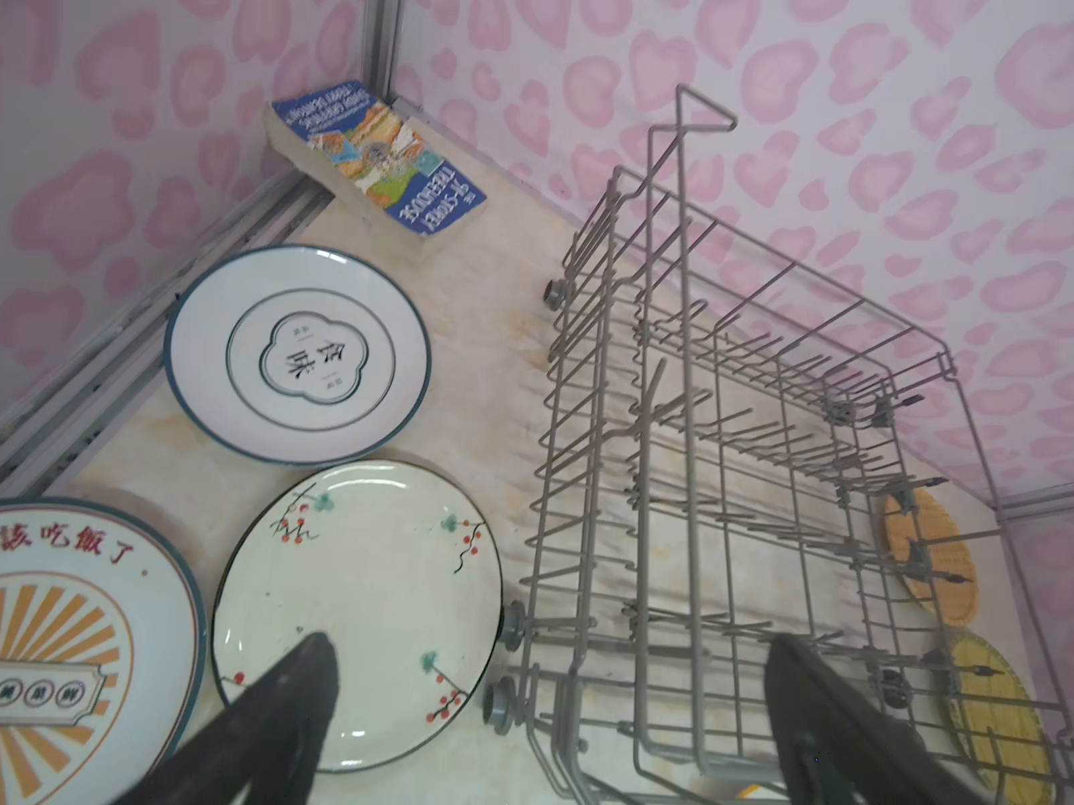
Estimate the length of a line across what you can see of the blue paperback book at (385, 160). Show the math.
Real size ≈ 19.9 cm
Opposite edges: (310, 93), (455, 222)
Apparent size = √((455 - 310)² + (222 - 93)²) = 194 px
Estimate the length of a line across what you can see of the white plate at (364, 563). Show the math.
Real size ≈ 20.2 cm
Opposite edges: (250, 529), (472, 689)
Apparent size = √((472 - 250)² + (689 - 529)²) = 274 px
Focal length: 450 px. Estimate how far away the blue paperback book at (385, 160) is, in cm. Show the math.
Depth = focal length × real size / apparent size = 450 × 19.9 / 194 = 46.2 cm
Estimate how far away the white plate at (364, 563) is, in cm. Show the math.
Depth = focal length × real size / apparent size = 450 × 20.2 / 274 = 33.2 cm
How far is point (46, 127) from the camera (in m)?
0.278
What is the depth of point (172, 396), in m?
0.351
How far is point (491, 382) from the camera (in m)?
0.471
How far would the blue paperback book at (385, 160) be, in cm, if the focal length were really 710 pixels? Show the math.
Depth = focal length × real size / apparent size = 710 × 19.9 / 194 = 72.8 cm
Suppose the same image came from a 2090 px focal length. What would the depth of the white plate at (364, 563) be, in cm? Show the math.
Depth = focal length × real size / apparent size = 2090 × 20.2 / 274 = 154.1 cm
